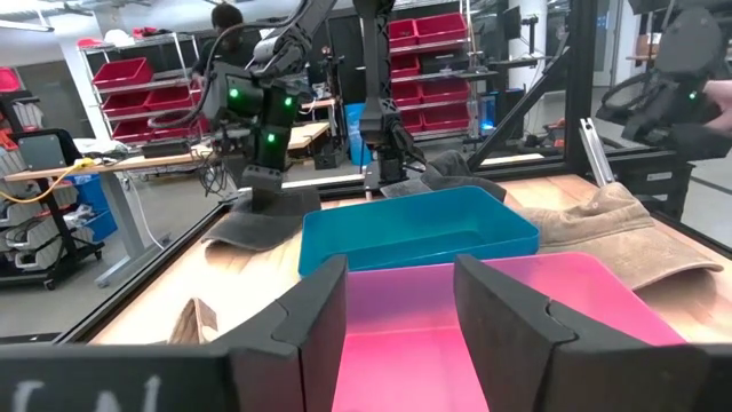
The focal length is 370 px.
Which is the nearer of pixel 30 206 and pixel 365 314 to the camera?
pixel 365 314

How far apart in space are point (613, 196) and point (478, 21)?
3885mm

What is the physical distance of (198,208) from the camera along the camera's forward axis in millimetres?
3686

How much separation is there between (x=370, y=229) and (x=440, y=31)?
13.793 ft

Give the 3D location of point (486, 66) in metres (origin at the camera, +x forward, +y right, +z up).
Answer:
(3.702, 1.181, 1.434)

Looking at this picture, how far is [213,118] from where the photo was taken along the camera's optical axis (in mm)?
516

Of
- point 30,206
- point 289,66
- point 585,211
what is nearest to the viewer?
point 585,211

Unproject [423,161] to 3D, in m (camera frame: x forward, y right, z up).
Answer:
(0.760, 0.112, 0.098)

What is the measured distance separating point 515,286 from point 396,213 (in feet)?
1.433

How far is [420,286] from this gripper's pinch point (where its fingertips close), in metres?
0.260

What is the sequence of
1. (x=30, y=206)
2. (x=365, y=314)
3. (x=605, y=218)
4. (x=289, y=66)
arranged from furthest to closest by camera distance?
(x=30, y=206), (x=289, y=66), (x=605, y=218), (x=365, y=314)

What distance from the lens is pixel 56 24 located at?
4.446 meters

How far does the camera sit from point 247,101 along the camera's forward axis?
0.524 m

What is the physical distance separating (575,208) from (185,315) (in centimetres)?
47.4

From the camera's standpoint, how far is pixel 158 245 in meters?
3.099

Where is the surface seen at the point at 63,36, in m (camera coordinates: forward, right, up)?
(4.486, -3.742, 2.126)

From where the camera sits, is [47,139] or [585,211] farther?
[47,139]

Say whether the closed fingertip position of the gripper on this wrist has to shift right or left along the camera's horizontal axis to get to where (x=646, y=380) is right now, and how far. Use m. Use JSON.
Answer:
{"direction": "right", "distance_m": 0.021}

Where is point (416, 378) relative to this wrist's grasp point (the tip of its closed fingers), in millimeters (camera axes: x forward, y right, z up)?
(207, 31, -126)

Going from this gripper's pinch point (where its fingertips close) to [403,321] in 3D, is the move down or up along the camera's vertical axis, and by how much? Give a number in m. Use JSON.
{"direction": "down", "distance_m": 0.094}

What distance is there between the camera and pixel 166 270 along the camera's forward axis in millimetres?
583

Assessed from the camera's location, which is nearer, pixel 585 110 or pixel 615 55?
pixel 585 110

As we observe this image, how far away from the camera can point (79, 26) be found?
14.769 ft

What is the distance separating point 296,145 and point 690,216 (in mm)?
1728

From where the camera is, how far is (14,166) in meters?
2.506

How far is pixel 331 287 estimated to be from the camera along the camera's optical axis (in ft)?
0.271

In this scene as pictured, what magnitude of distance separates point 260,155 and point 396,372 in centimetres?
38.4
